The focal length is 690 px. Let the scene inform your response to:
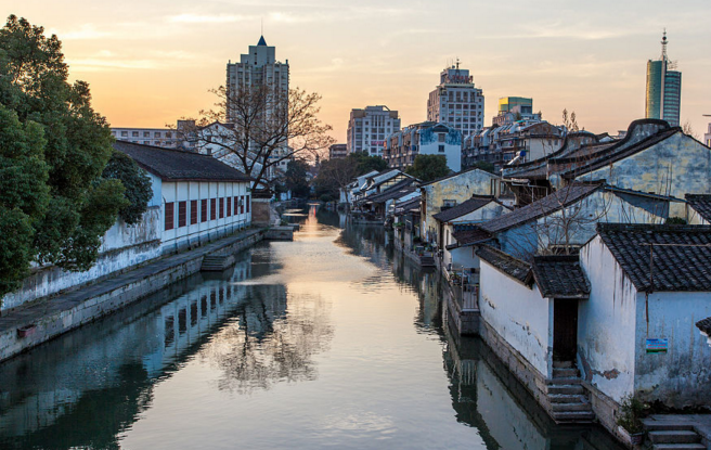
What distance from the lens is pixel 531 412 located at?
1376 cm

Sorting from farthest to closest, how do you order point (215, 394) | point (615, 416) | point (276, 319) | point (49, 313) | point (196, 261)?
point (196, 261), point (276, 319), point (49, 313), point (215, 394), point (615, 416)

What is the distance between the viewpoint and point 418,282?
3034 centimetres

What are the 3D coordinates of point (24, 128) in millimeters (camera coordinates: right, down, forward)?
(-6524, -1902, 13908)

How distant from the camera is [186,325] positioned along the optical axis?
2203 centimetres

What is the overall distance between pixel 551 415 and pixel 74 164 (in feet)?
41.0

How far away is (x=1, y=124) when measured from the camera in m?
12.7

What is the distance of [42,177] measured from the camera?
13408 millimetres

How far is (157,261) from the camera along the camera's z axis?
30.2 m

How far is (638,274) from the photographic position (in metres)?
11.3

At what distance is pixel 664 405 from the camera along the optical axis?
11299mm

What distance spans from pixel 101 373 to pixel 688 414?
1267 cm

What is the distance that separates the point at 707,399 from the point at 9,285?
1233 cm

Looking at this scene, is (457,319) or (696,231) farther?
(457,319)

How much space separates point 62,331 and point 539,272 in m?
13.0

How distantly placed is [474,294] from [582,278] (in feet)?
26.0

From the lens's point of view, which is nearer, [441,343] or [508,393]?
[508,393]

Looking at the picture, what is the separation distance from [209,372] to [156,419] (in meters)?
3.30

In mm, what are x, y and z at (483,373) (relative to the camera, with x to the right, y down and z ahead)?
(3171, 3661, 16968)

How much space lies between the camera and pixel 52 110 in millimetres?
16891

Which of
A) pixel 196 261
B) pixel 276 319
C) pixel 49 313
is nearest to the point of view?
pixel 49 313

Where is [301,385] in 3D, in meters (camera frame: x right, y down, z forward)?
(-1.19, 3.59, 15.54)

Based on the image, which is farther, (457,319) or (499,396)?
(457,319)
